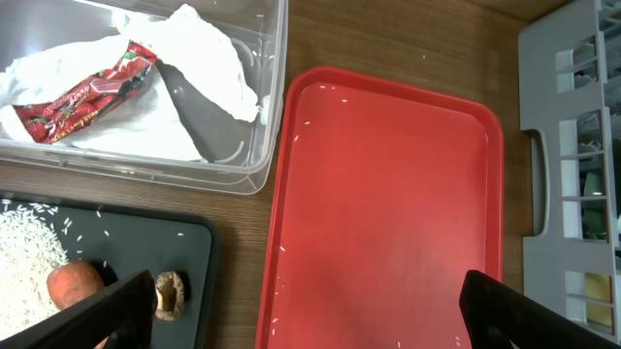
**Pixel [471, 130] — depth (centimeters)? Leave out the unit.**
42.9

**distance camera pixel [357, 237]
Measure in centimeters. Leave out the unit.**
36.9

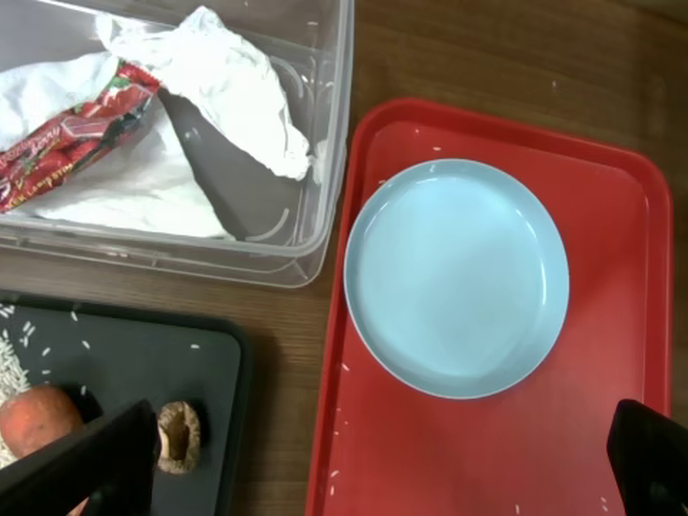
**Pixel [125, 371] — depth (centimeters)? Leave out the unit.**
32.7

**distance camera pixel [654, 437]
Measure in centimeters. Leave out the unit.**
7.5

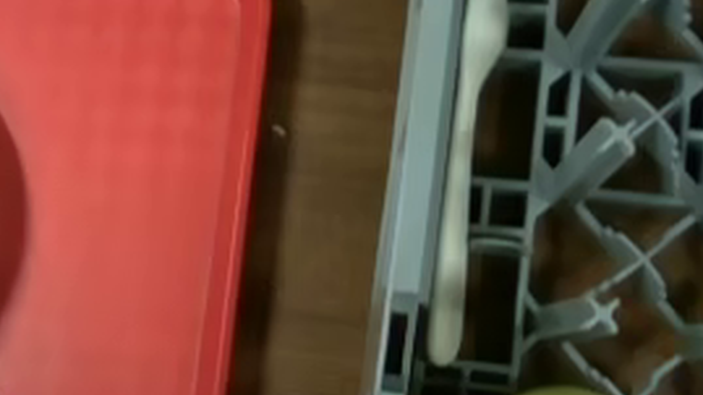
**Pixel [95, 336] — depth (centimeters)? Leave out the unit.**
34.6

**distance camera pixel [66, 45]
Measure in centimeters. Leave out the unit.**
37.1

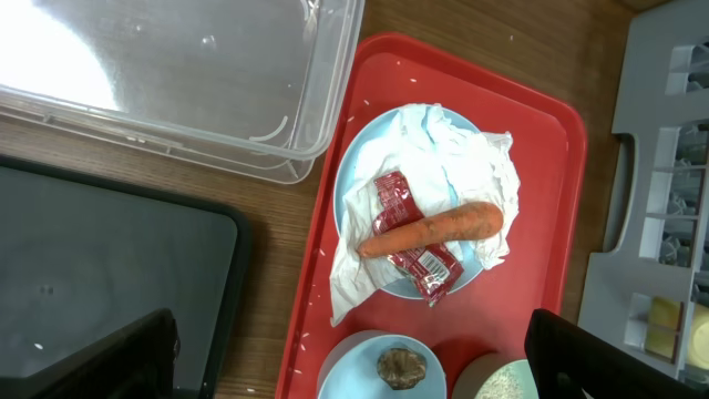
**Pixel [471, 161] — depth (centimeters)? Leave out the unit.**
35.4

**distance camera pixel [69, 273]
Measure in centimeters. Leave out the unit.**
26.7

